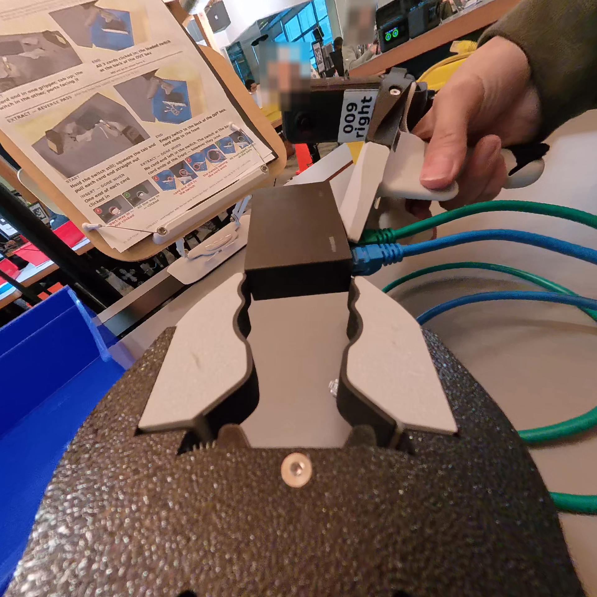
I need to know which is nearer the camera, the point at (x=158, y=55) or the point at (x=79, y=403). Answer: the point at (x=79, y=403)
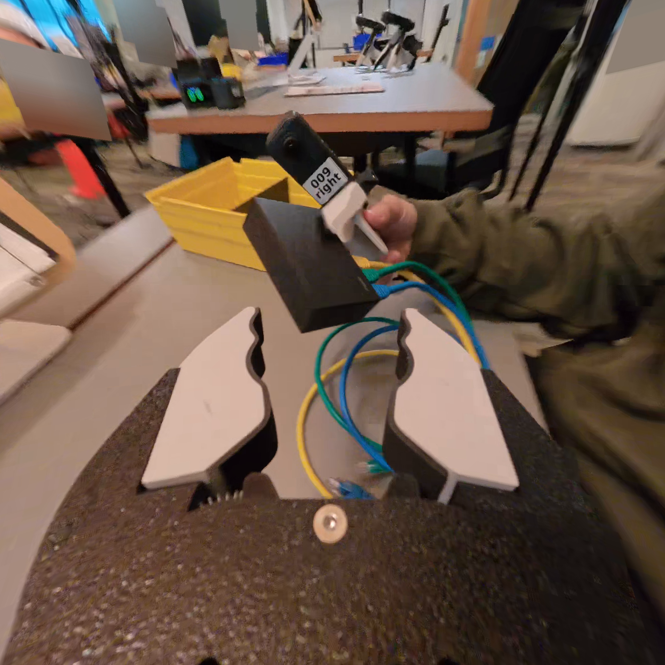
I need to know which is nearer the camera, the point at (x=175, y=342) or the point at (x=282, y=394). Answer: the point at (x=282, y=394)
